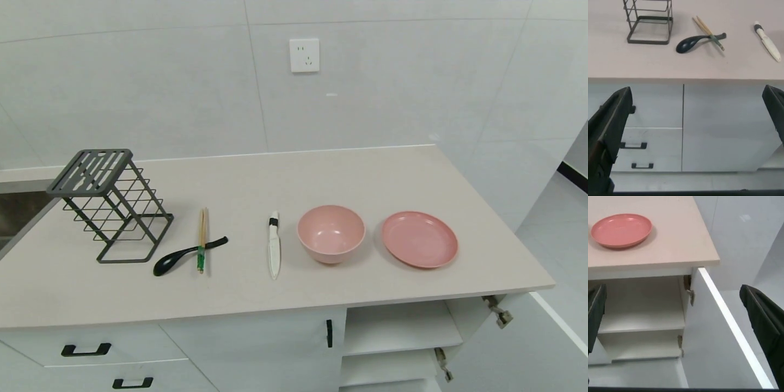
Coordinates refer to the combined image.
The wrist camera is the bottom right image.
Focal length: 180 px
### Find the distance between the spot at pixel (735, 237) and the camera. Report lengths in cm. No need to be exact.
112cm

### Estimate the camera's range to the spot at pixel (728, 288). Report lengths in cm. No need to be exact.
151cm

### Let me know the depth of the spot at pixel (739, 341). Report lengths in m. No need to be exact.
0.34m

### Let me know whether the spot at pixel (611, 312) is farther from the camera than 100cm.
nope

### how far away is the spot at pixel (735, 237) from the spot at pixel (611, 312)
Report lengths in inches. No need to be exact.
33in

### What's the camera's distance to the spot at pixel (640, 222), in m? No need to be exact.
0.52m

